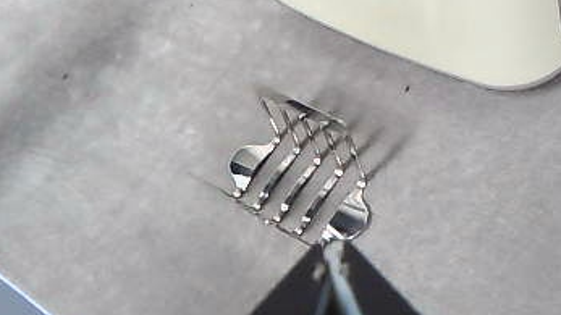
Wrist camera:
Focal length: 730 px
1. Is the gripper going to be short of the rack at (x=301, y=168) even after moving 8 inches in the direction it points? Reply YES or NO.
YES
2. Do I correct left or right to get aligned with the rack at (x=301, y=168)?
Left, that's it.
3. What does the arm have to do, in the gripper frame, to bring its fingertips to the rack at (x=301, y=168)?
The gripper should go 0.8 inches to the left, 5.4 inches down and 13.6 inches forward.
